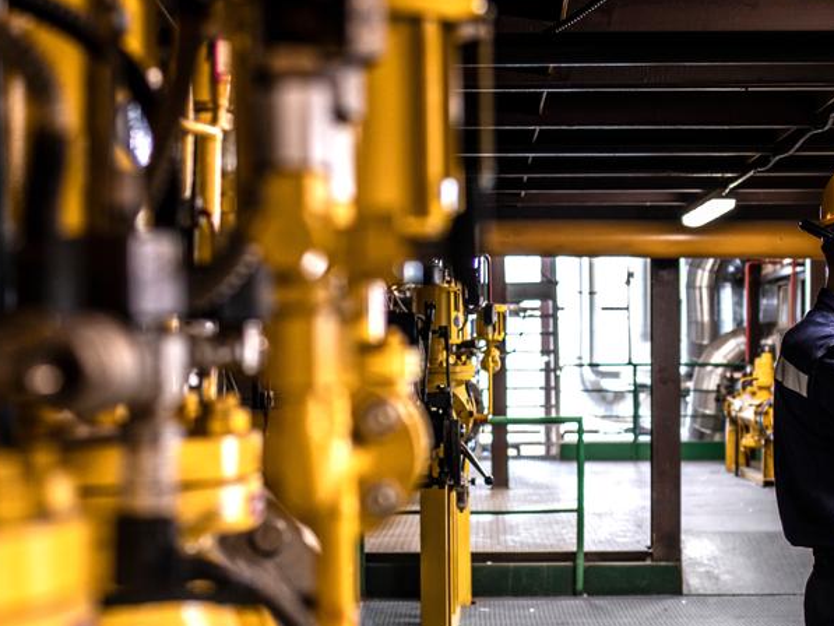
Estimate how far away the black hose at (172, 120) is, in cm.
136.9
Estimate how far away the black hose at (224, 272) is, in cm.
115.4
